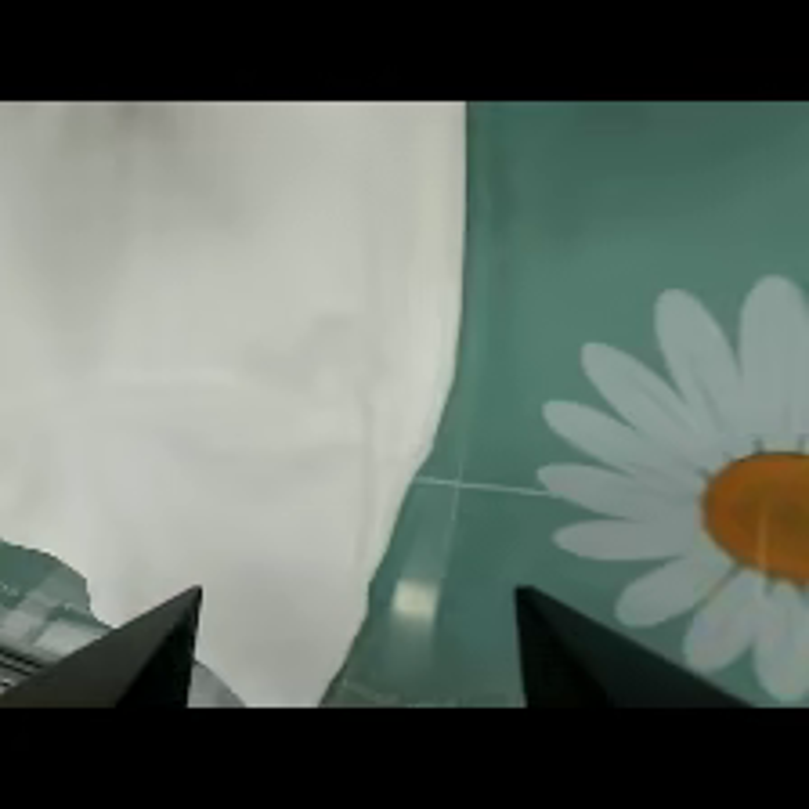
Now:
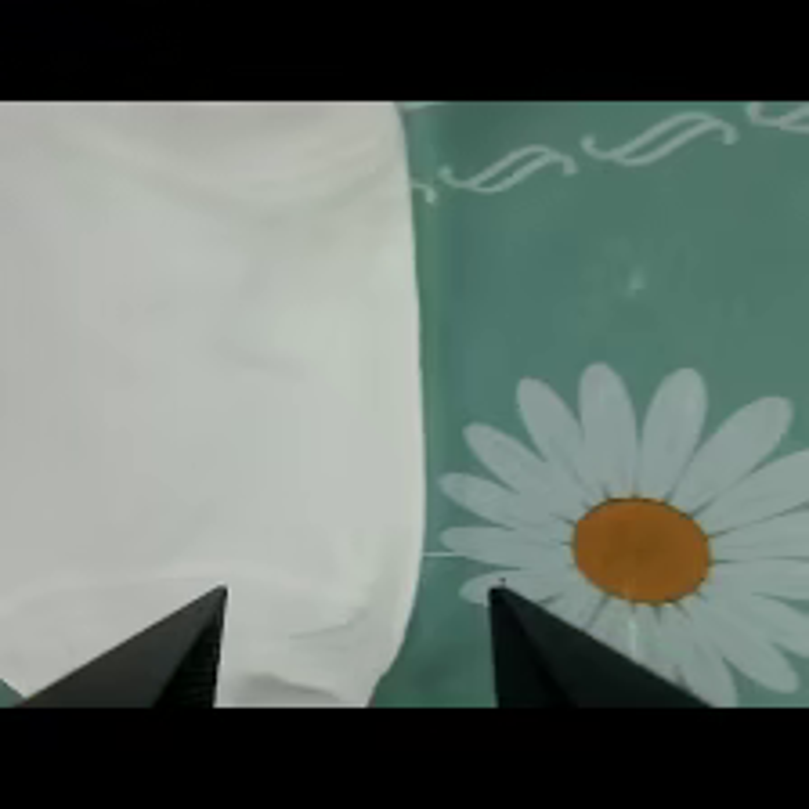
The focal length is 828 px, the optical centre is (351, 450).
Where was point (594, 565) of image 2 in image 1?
[727, 528]
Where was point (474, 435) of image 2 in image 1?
[594, 357]
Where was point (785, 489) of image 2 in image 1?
out of view
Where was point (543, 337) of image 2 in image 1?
[703, 238]
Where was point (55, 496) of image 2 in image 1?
[113, 381]
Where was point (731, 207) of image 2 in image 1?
out of view
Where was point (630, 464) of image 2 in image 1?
[797, 412]
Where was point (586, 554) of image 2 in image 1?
[719, 514]
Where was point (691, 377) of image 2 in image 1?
out of view
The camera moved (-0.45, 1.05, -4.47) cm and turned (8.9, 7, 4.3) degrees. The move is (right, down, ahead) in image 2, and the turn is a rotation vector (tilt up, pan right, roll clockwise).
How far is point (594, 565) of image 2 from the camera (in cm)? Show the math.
Match in image 1: (727, 528)
Lens distortion: small
Corrected for the turn = (727, 528) rotated by (-8.9, -7, -4.3) degrees = (627, 629)
Parallax in y = 629 - 565 = 64 px
Pixels from centre = 629 - 450 = 179 px
Depth = (focal length · move down - pixels from centre · move ahead) / parallax = (828 · 1.05 - 179 · (-4.47)) / 64 = (869.4 - (-800.13)) / 64 = 1669.53 / 64 = 26.1 cm
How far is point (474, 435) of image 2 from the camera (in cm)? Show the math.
Match in image 1: (594, 357)
Lens distortion: small
Corrected for the turn = (594, 357) rotated by (-8.9, -7, -4.3) degrees = (484, 473)
Parallax in y = 473 - 435 = 38 px
Pixels from centre = 473 - 450 = 23 px
Depth = (focal length · move down - pixels from centre · move ahead) / parallax = (828 · 1.05 - 23 · (-4.47)) / 38 = (869.4 - (-102.81)) / 38 = 972.21 / 38 = 25.6 cm
